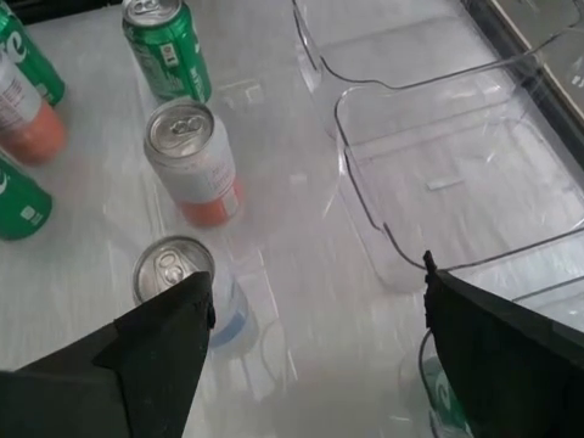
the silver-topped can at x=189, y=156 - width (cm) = 5.9
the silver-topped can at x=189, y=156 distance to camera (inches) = 11.5
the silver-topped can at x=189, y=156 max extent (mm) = 118
